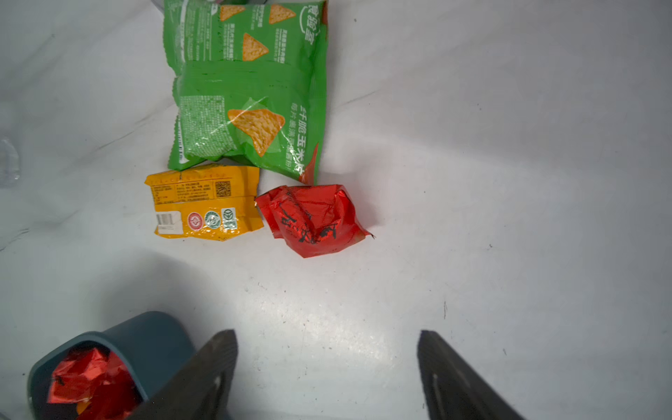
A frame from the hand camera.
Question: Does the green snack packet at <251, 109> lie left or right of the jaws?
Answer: That's left.

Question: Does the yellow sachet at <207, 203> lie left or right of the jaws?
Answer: That's left.

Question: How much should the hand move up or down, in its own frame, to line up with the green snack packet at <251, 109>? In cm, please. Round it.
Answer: Move 7 cm up.

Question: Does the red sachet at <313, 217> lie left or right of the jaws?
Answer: That's left.

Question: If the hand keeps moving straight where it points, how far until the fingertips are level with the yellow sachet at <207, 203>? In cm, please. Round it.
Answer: Around 12 cm to go.

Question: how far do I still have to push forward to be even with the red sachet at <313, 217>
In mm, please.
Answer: That'd be 94 mm.

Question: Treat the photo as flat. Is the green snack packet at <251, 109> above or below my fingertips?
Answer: In the photo, the green snack packet at <251, 109> is above the fingertips.

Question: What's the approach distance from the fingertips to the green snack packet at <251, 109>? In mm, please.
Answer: Close to 121 mm.

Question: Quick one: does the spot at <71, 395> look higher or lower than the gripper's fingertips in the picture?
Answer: In the picture, the spot at <71, 395> appears lower than the gripper's fingertips.

